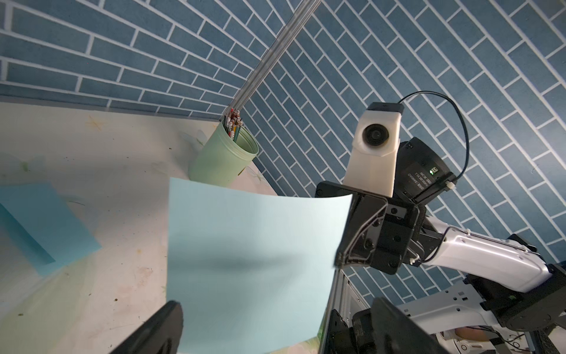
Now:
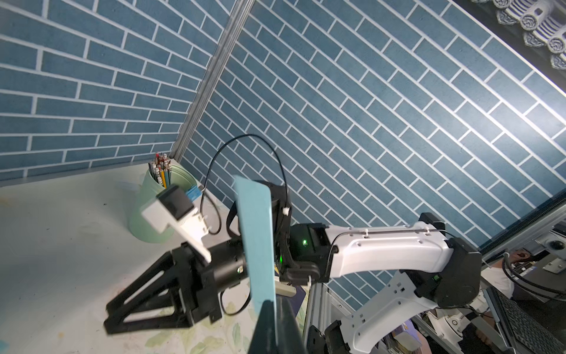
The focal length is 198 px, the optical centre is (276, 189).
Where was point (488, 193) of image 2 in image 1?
[550, 222]
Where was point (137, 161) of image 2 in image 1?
[194, 117]
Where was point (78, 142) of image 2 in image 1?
[155, 84]
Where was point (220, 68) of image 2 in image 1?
[289, 39]
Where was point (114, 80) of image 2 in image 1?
[200, 30]
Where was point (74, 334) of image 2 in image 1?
[148, 255]
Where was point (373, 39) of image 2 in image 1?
[464, 34]
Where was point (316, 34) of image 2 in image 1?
[401, 19]
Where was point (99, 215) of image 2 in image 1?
[165, 156]
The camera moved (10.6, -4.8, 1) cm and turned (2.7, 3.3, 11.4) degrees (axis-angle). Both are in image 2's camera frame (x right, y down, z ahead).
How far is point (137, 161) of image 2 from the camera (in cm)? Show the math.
Match in image 1: (194, 117)
Lens distortion: small
Without the rotation = (194, 117) rotated by (-2.7, -3.3, -11.4) degrees = (170, 144)
Parallax in x = 170 - 137 = 33 px
Pixels from centre = 170 - 276 = -106 px
Depth = (focal length * move right - pixels from centre * move ahead) / parallax = (198 * 10.6 - (-106) * 1) / 33 = (2098.8 - (-106)) / 33 = 2204.8 / 33 = 66.8 cm
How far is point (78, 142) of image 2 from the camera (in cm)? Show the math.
Match in image 1: (155, 84)
Lens distortion: small, but non-square pixels can throw off triangulation
Depth ~ 47.5 cm
